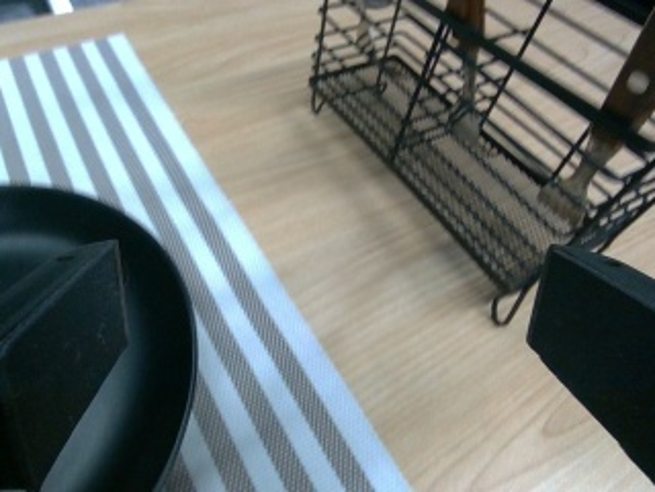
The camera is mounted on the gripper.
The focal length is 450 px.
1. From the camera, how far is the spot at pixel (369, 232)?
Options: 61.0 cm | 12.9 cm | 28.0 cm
28.0 cm
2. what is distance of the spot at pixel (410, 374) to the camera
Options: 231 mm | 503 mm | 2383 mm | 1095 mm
231 mm
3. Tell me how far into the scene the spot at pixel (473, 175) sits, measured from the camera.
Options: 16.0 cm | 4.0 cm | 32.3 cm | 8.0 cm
32.3 cm
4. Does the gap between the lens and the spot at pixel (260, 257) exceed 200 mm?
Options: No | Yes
Yes
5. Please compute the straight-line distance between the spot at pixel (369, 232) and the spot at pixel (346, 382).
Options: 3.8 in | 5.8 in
3.8 in
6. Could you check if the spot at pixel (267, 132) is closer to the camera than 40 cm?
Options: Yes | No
Yes
